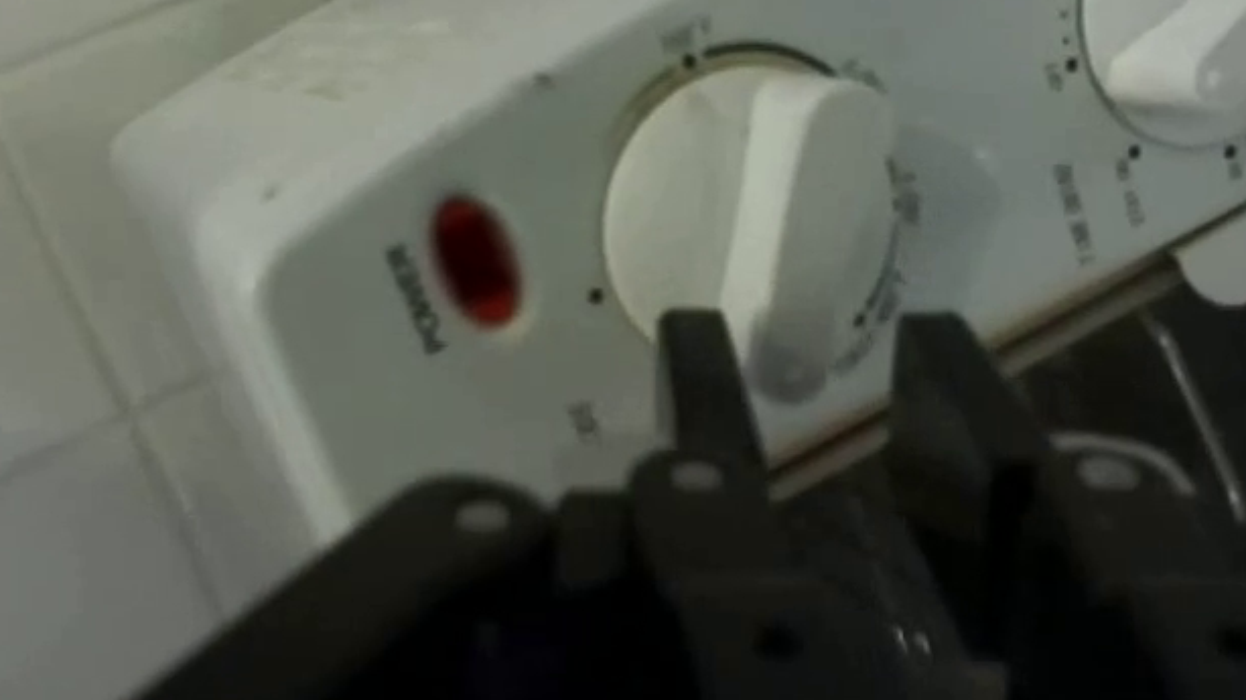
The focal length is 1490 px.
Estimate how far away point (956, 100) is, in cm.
19.6
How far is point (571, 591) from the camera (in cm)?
11.9
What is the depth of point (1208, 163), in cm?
21.1
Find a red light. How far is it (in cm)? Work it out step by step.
Pixel: (477, 266)
Endpoints: (452, 197), (500, 324)
Span in pixels = sqrt((500 - 452)^2 + (324 - 197)^2) = 136 px
Real span ≈ 1.7 cm
Distance = focal length * real span / span in pixels = 1490 * 1.7 / 136 = 18.6 cm
